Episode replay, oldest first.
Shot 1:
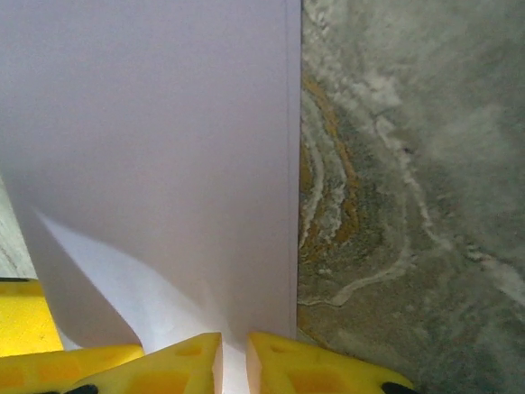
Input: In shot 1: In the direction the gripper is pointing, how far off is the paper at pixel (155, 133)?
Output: approx. 12mm
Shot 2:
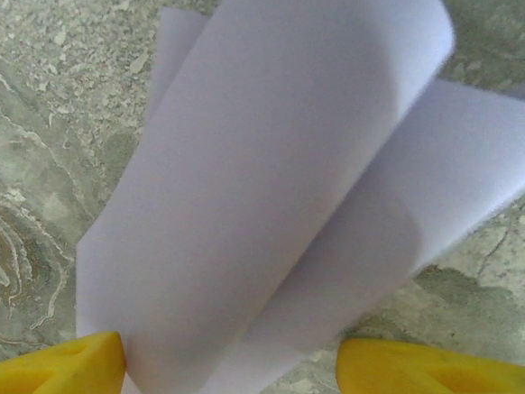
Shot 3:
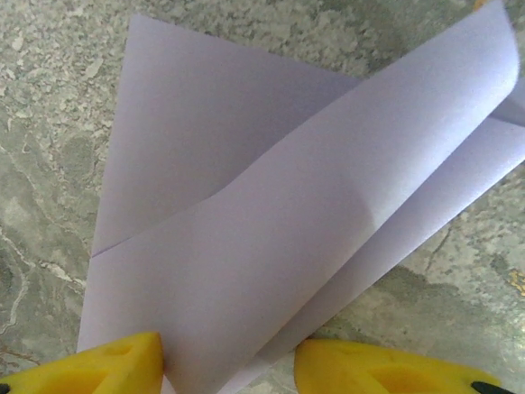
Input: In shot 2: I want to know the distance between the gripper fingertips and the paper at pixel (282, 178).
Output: approx. 47mm
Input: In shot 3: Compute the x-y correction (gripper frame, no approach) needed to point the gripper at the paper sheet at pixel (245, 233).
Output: 1mm to the right / 32mm up
